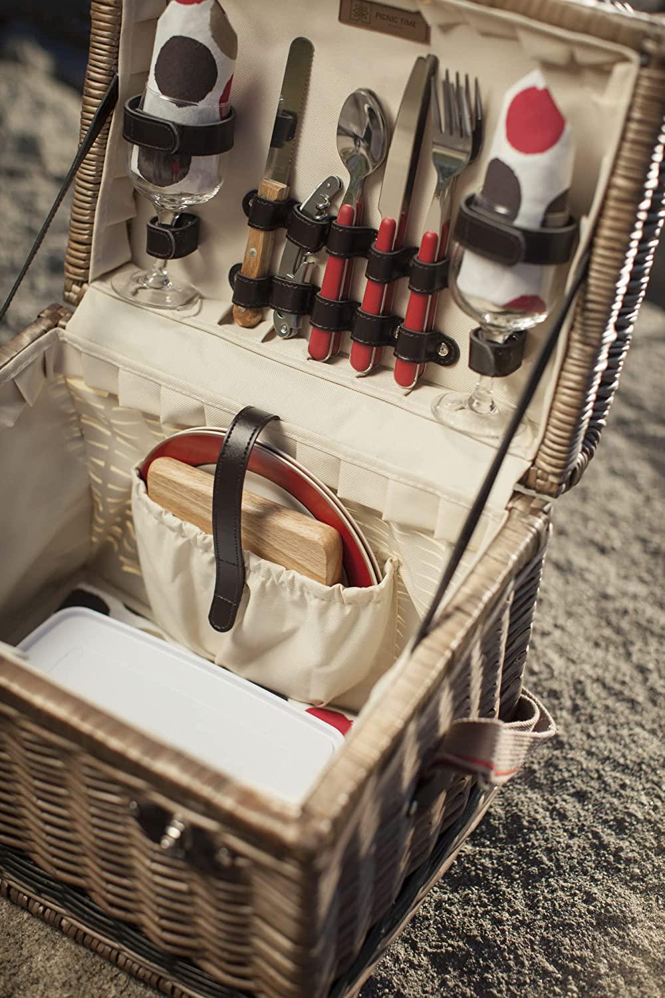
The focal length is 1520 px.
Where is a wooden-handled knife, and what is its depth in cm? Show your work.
Pixel: (277, 167)
Edge pixels: (243, 325), (305, 38)
Size in pixels = sqrt((305 - 243)^2 + (325 - 38)^2) = 294 px
True size: about 18.0 cm
Distance = focal length * true size / size in pixels = 1520 * 18.0 / 294 = 93.1 cm
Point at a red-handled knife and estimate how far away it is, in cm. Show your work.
Pixel: (399, 189)
Edge pixels: (363, 372), (423, 58)
Size in pixels = sqrt((423 - 363)^2 + (372 - 58)^2) = 320 px
True size: about 18.6 cm
Distance = focal length * true size / size in pixels = 1520 * 18.6 / 320 = 88.4 cm
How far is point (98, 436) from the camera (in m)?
1.051
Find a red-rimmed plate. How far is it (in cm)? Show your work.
Pixel: (285, 480)
Edge pixels: (179, 432), (379, 570)
Size in pixels = sqrt((379 - 179)^2 + (570 - 432)^2) = 243 px
True size: about 15.3 cm
Distance = focal length * true size / size in pixels = 1520 * 15.3 / 243 = 95.7 cm
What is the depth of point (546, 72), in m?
0.828
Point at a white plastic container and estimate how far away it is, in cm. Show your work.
Pixel: (183, 702)
Edge pixels: (34, 631), (321, 768)
Size in pixels = sqrt((321 - 34)^2 + (768 - 631)^2) = 318 px
True size: about 20.0 cm
Distance = focal length * true size / size in pixels = 1520 * 20.0 / 318 = 95.6 cm
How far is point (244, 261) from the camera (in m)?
0.972
